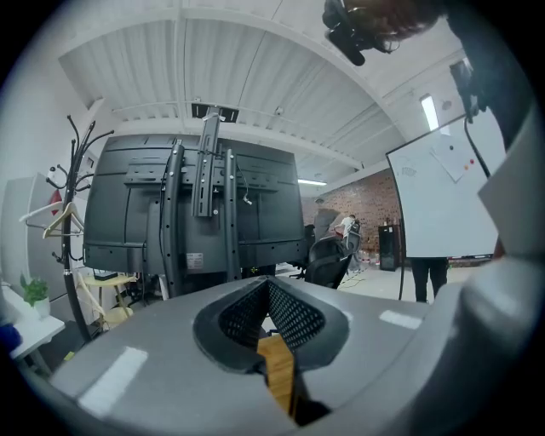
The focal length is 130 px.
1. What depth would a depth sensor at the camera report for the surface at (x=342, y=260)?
Close to 30.1 inches.
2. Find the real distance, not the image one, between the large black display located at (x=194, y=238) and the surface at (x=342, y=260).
About 33.8 inches.
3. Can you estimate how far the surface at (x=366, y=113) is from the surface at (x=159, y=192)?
The distance is about 104.5 inches.
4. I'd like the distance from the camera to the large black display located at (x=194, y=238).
Around 17.2 inches.
